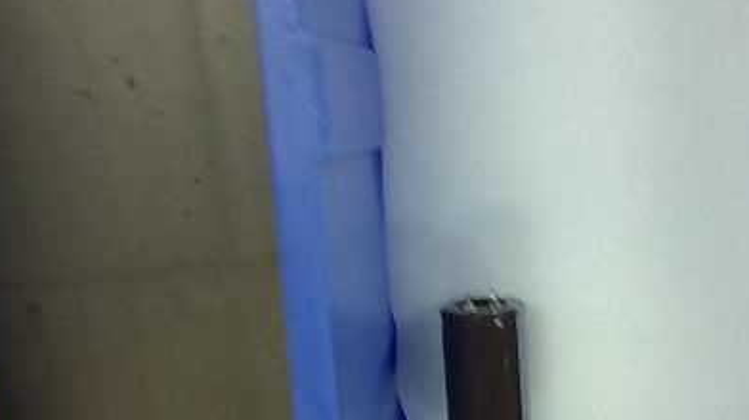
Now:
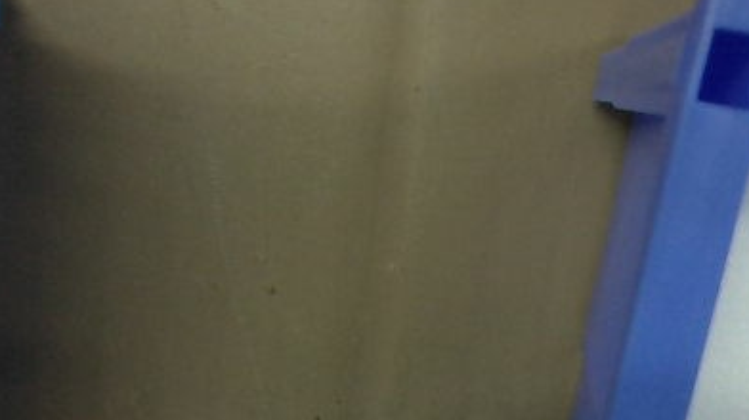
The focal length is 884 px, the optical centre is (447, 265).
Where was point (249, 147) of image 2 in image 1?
out of view
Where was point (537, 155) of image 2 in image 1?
out of view
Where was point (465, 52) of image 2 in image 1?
out of view
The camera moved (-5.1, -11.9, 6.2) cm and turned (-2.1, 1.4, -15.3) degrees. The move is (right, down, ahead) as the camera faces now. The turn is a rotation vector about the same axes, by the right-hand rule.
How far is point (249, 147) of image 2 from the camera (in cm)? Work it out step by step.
Match in image 1: out of view, so can't triangulate
Depth ≈ 25.5 cm
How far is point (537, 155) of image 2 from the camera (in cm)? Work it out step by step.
Match in image 1: out of view, so can't triangulate
Depth ≈ 25.0 cm
